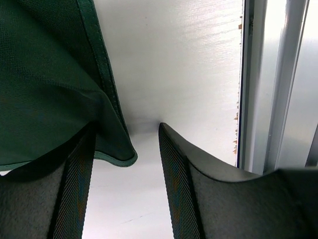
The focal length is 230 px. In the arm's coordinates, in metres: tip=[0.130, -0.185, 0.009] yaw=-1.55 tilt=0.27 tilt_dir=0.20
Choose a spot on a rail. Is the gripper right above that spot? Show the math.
Rail: pixel (271, 75)
Going straight down, the gripper lands at: (126, 128)
Gap right in the image ≈ 0.081 m
Gap up in the image ≈ 0.039 m
Image right, in the arm's axes = (cos(yaw), sin(yaw)) = (cos(-1.55), sin(-1.55)) = (0.021, -1.000)
Image up, in the arm's axes = (-sin(yaw), cos(yaw)) = (1.000, 0.021)
Move = gap right · image right + gap up · image up = 0.081 · (0.021, -1.000) + 0.039 · (1.000, 0.021) = (0.041, -0.080) m
New position = tip + move = (0.130, -0.185) + (0.041, -0.080) = (0.171, -0.265) m
Distance to move = √(0.041² + (-0.080)²) = 0.090 m
Lined up (within 0.02 m)? 0.090 ≥ 0.02, so no
